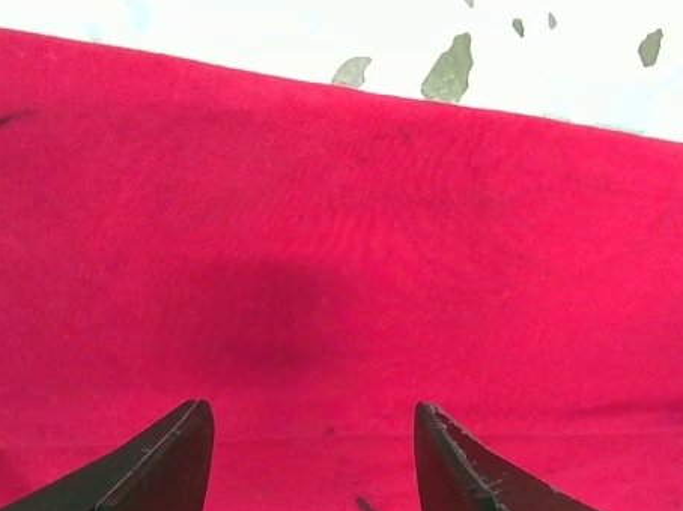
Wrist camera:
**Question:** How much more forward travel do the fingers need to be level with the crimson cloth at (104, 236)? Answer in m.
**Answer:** Around 0.055 m to go.

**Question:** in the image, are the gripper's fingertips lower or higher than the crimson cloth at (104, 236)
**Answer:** In the image, the gripper's fingertips appear lower than the crimson cloth at (104, 236).

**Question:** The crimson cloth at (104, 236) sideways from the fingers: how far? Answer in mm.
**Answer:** Roughly 63 mm left for the crimson cloth at (104, 236).

